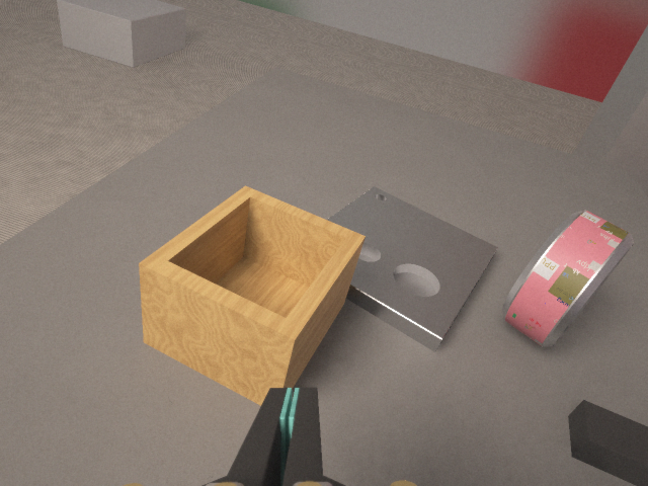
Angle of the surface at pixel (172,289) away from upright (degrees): 0
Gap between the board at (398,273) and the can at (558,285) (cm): 2.2
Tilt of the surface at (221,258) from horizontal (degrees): 90
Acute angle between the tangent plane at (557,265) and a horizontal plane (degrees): 56
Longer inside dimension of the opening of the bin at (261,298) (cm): 7.2
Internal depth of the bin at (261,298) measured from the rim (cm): 4.6
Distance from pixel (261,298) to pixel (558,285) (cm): 16.6
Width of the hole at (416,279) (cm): 3.2
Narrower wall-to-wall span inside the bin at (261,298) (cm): 6.2
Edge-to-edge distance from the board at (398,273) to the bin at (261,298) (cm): 0.5
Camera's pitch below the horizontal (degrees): 36
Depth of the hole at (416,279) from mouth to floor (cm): 0.8
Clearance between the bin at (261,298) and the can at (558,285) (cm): 9.3
